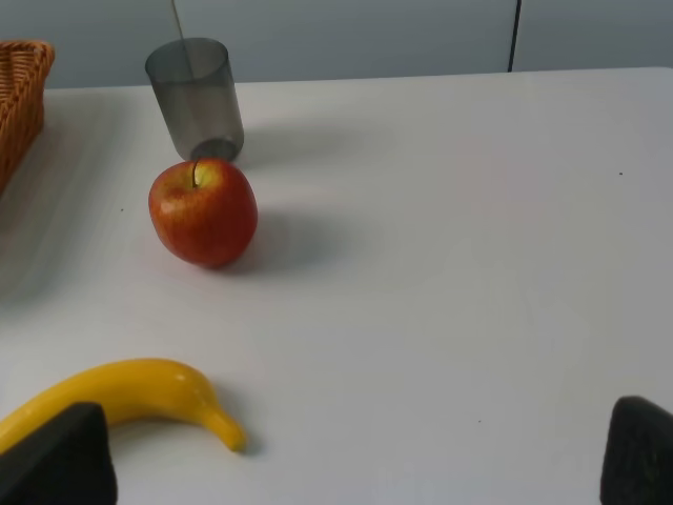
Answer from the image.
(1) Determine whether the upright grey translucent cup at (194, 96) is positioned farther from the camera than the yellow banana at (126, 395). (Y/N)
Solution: Y
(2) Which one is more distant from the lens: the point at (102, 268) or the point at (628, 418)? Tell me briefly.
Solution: I'd go with the point at (102, 268).
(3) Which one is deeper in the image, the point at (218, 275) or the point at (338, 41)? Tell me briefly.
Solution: The more distant is the point at (338, 41).
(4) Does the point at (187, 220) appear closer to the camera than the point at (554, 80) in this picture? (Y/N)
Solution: Y
